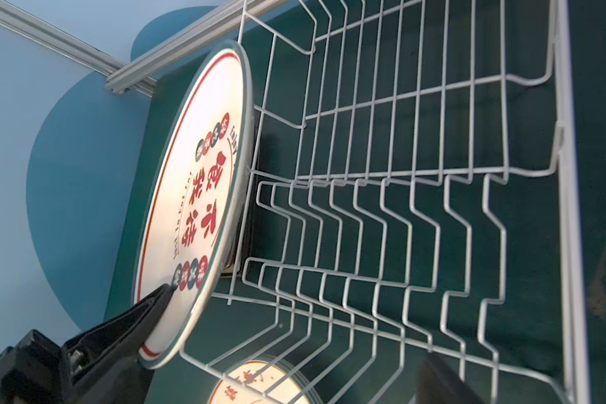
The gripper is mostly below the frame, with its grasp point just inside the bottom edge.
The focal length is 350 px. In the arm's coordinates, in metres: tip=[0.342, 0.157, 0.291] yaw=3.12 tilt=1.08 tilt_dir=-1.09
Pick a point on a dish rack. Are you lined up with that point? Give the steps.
Dish rack: pixel (405, 24)
Spot straight below the gripper: (497, 361)
Gap right in the picture ~ -0.019 m
Gap up in the picture ~ 0.328 m
Picture right, in the arm's axes = (cos(yaw), sin(yaw)) = (cos(3.12), sin(3.12)) = (-1.000, 0.022)
Picture up, in the arm's axes = (-sin(yaw), cos(yaw)) = (-0.022, -1.000)
Move = gap right * picture right + gap up * picture up = -0.019 * (-1.000, 0.022) + 0.328 * (-0.022, -1.000) = (0.012, -0.328) m
Target = tip + move = (0.342, 0.157) + (0.012, -0.328) = (0.354, -0.171) m
Length of the move = sqrt(0.012**2 + (-0.328)**2) = 0.328 m
Lined up (within 0.02 m)? 0.328 >= 0.02, so no
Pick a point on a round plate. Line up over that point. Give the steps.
Round plate: pixel (195, 208)
Spot straight below the gripper: (497, 361)
Gap right in the picture ~ -0.145 m
Gap up in the picture ~ 0.100 m
Picture right, in the arm's axes = (cos(yaw), sin(yaw)) = (cos(3.12), sin(3.12)) = (-1.000, 0.022)
Picture up, in the arm's axes = (-sin(yaw), cos(yaw)) = (-0.022, -1.000)
Move = gap right * picture right + gap up * picture up = -0.145 * (-1.000, 0.022) + 0.100 * (-0.022, -1.000) = (0.143, -0.103) m
Target = tip + move = (0.342, 0.157) + (0.143, -0.103) = (0.485, 0.054) m
Length of the move = sqrt(0.143**2 + (-0.103)**2) = 0.176 m
Lined up before the move (within 0.02 m)? 0.176 >= 0.02, so no
